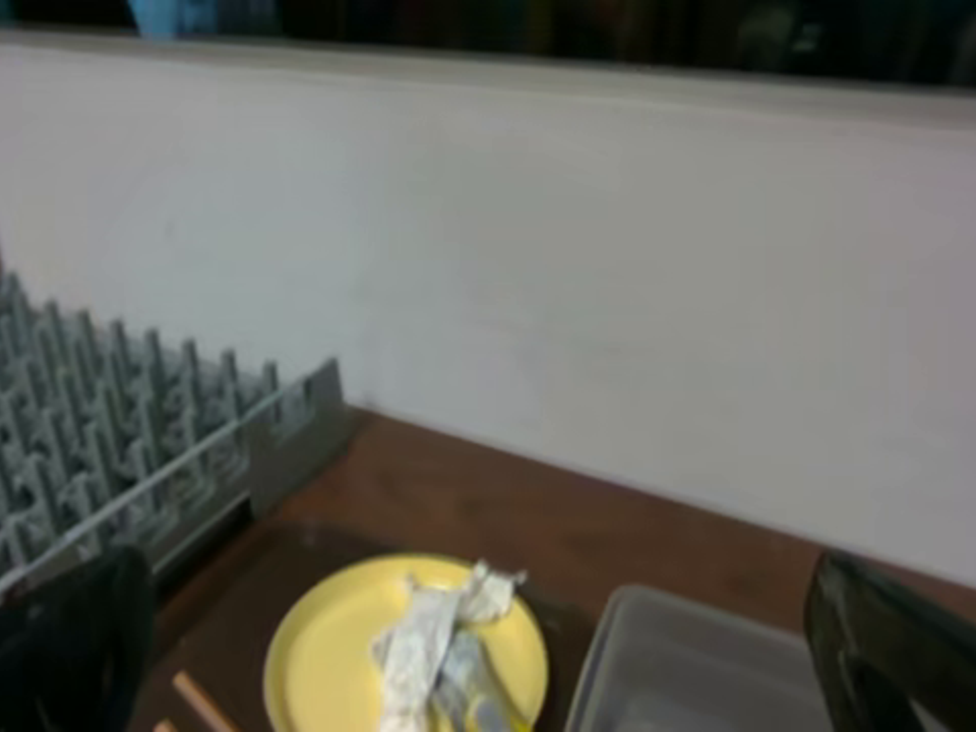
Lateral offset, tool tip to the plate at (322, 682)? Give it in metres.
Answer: 0.102 m to the left, approximately.
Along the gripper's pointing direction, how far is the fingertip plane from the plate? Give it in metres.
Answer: Close to 0.239 m.
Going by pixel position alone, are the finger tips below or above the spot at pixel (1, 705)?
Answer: In the image, the finger tips are above the spot at pixel (1, 705).
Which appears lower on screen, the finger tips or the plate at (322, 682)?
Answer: In the photo, the plate at (322, 682) appears lower than the finger tips.
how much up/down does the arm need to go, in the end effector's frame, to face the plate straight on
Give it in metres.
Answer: 0.306 m down in the wrist view.
